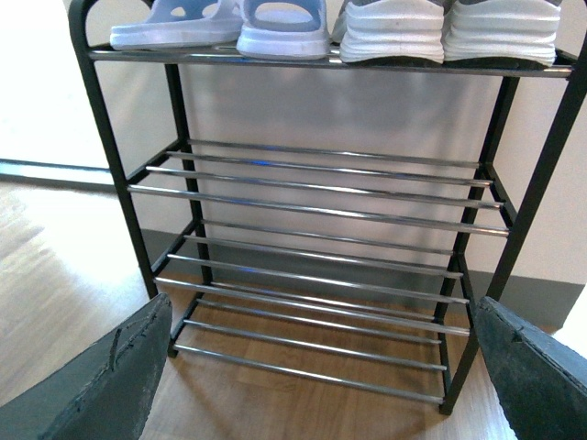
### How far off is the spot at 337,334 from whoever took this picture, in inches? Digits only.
29.5

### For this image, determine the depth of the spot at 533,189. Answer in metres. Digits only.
0.370

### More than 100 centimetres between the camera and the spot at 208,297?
no

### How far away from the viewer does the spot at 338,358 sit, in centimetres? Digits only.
69.9

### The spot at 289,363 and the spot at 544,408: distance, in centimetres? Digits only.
66.2

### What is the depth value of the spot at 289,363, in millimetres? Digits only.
693

